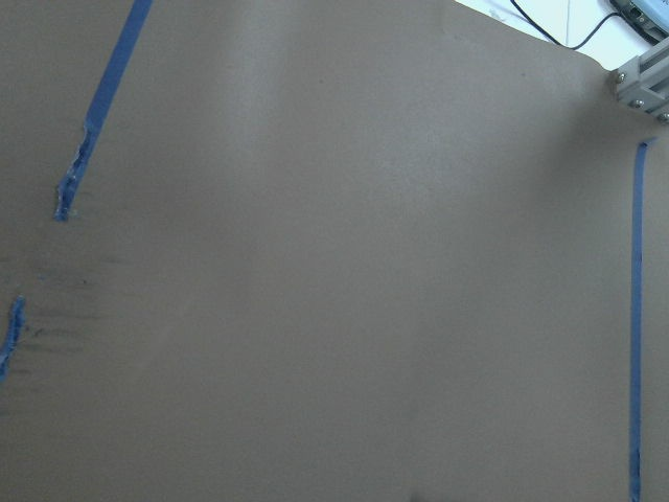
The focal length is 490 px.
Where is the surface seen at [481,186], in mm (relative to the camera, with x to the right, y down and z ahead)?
(107, -49, 354)

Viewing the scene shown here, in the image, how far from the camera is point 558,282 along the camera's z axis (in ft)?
1.166

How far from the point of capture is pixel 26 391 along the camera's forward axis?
239 mm

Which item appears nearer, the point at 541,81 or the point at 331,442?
the point at 331,442

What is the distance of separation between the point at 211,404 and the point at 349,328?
90 millimetres

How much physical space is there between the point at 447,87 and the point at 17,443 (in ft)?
1.144

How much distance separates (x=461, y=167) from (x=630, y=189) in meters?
0.161

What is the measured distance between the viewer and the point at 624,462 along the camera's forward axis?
0.335 meters

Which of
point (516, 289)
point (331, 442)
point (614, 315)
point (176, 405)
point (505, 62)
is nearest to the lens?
point (176, 405)

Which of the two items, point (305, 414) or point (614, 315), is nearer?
point (305, 414)

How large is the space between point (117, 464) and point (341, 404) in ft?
0.399

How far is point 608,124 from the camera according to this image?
0.410 meters

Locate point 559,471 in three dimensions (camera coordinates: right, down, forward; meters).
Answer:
(0.147, 0.142, 0.317)

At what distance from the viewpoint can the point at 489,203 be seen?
35.3 centimetres

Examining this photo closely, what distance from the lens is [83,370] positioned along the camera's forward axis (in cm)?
24.8

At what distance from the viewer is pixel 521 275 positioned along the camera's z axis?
34.7 cm

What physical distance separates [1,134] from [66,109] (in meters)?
0.036

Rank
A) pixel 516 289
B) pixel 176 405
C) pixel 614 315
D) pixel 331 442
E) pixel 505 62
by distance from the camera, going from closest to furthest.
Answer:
pixel 176 405, pixel 331 442, pixel 516 289, pixel 614 315, pixel 505 62

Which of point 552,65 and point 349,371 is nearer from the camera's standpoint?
point 349,371

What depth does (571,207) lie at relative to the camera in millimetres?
377

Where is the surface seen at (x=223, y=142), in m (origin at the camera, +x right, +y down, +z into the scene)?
(-0.069, -0.069, 0.300)

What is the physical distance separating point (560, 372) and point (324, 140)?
22.7 cm

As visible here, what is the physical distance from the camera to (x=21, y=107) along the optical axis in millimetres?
268
